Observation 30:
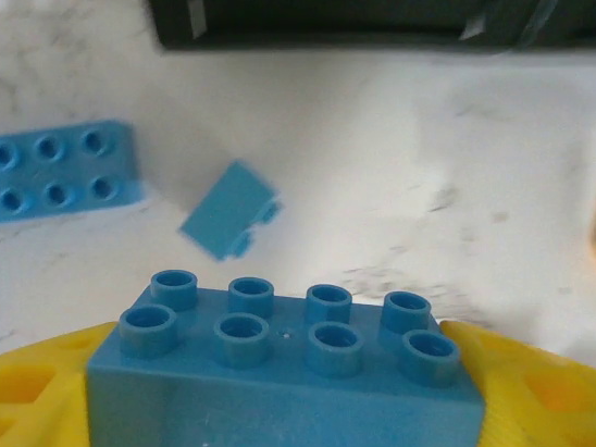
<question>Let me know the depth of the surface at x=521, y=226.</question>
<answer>18.9 centimetres.</answer>
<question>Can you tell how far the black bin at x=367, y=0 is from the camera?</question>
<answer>13.2 centimetres.</answer>
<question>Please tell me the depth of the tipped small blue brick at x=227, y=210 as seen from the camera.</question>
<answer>14.4 centimetres.</answer>
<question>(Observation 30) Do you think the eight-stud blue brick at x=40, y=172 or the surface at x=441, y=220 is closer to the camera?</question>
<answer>The eight-stud blue brick at x=40, y=172.</answer>
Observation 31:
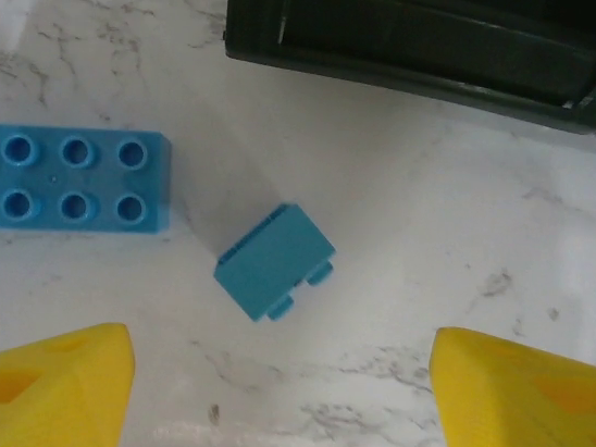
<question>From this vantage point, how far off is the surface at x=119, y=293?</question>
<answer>14.7 centimetres.</answer>
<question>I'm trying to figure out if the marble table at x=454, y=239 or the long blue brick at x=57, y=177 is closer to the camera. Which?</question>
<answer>The long blue brick.</answer>
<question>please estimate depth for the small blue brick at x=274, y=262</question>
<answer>12.2 centimetres.</answer>
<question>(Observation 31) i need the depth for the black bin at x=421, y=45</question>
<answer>11.8 centimetres.</answer>
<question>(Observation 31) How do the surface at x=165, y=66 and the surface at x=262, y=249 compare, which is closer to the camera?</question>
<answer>The surface at x=262, y=249.</answer>
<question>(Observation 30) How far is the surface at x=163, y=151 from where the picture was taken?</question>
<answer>16.9 centimetres.</answer>
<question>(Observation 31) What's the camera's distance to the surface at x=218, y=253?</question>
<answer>15.1 centimetres.</answer>
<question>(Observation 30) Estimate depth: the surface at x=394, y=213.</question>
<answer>18.2 centimetres.</answer>
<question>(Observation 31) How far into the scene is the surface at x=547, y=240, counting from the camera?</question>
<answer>16.8 centimetres.</answer>
